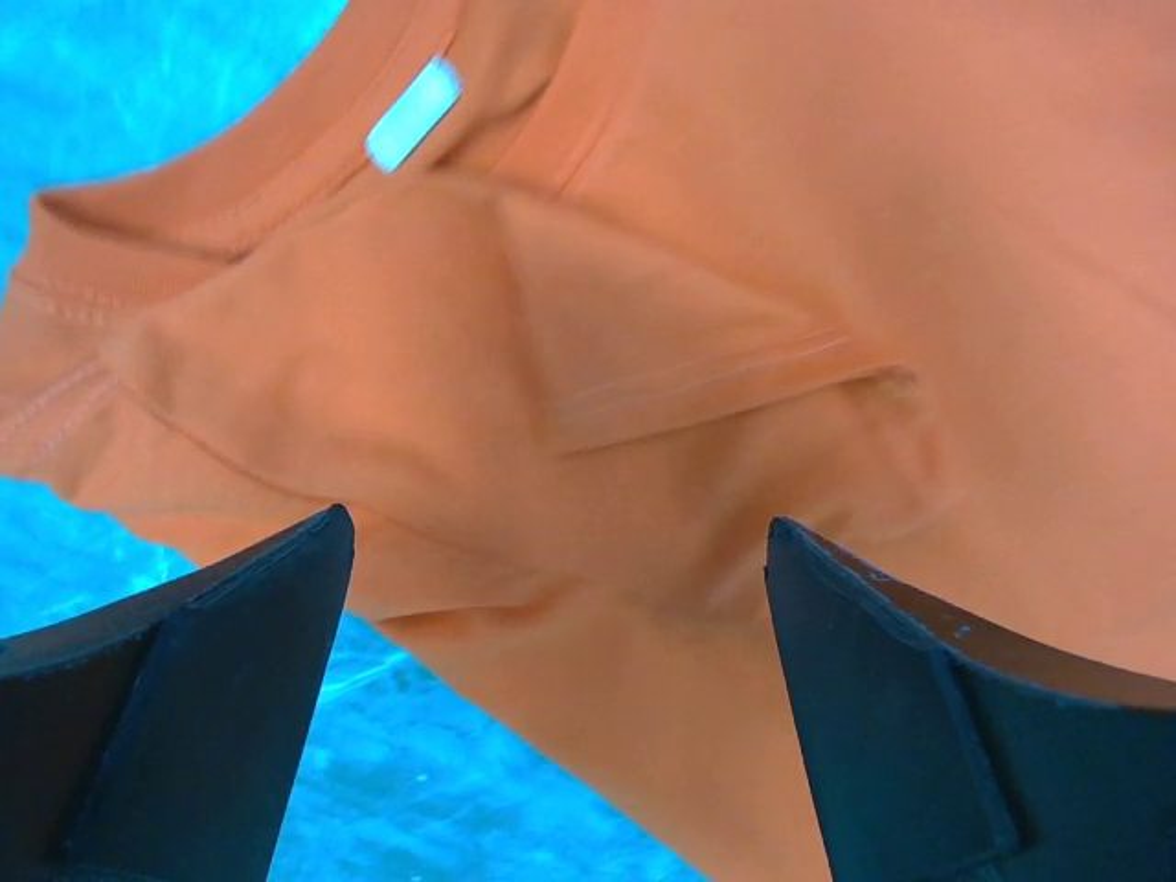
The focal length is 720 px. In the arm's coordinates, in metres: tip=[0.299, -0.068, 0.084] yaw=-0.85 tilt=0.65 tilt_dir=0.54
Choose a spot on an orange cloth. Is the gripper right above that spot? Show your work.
Orange cloth: pixel (721, 267)
Going straight down, the gripper lands at: (536, 446)
Gap right in the image ≈ 0.055 m
Gap up in the image ≈ 0.053 m
Image right, in the arm's axes = (cos(yaw), sin(yaw)) = (cos(-0.85), sin(-0.85)) = (0.660, -0.751)
Image up, in the arm's axes = (-sin(yaw), cos(yaw)) = (0.751, 0.660)
Move = gap right * image right + gap up * image up = 0.055 * (0.660, -0.751) + 0.053 * (0.751, 0.660) = (0.076, -0.006) m
New position = tip + move = (0.299, -0.068) + (0.076, -0.006) = (0.375, -0.074) m
Length of the move = sqrt(0.076^2 + (-0.006)^2) = 0.076 m
Lined up (within 0.02 m)? 0.076 >= 0.02, so no
